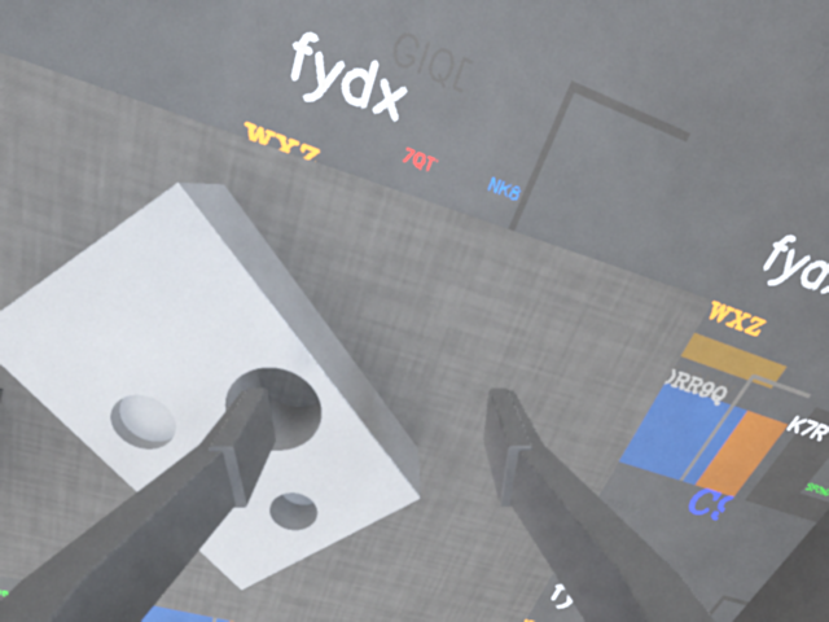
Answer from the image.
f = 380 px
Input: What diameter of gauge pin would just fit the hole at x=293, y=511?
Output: Around 25 millimeters.
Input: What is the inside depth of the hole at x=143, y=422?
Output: Around 6 millimeters.
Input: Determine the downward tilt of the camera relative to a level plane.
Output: Around 72 degrees.
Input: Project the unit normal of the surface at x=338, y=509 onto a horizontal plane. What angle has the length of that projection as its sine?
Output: Around 0 degrees.
